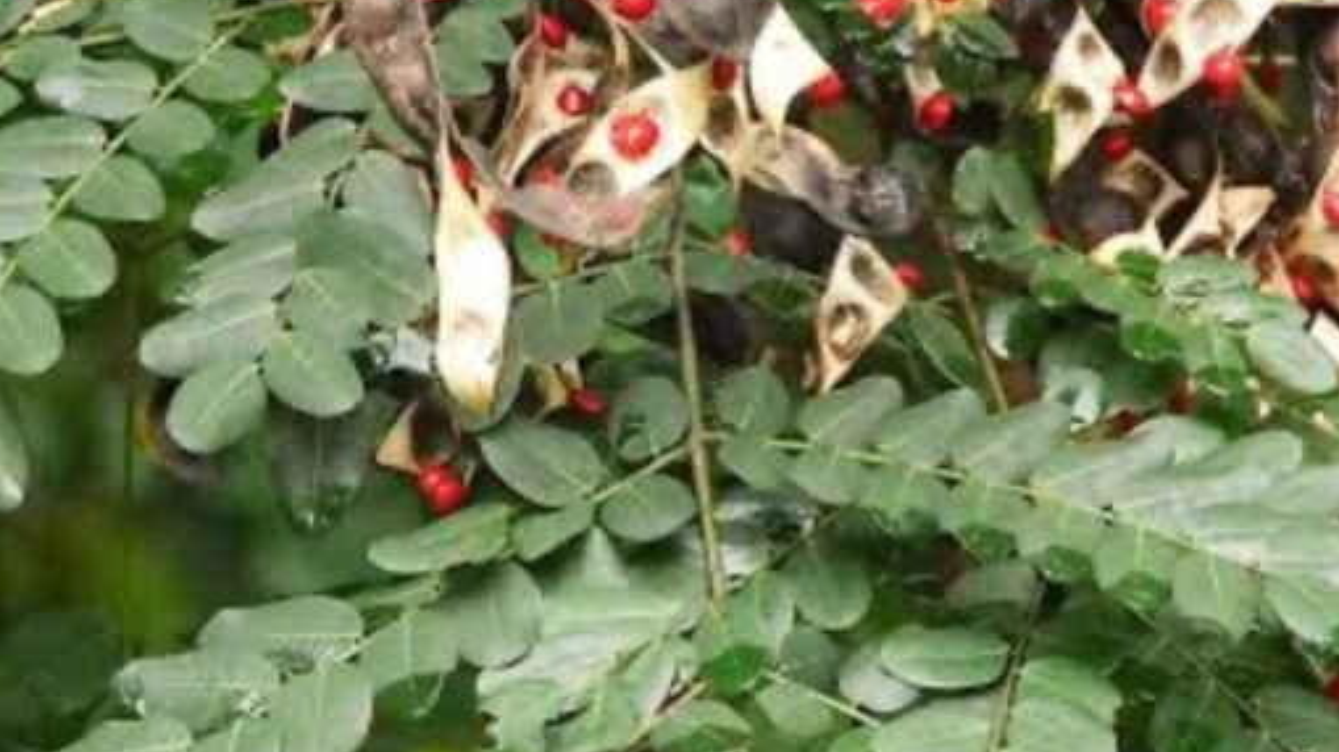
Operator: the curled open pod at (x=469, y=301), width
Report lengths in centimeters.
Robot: 1.2 cm
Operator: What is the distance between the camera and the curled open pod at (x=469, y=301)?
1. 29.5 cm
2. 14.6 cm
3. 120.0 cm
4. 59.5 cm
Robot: 3
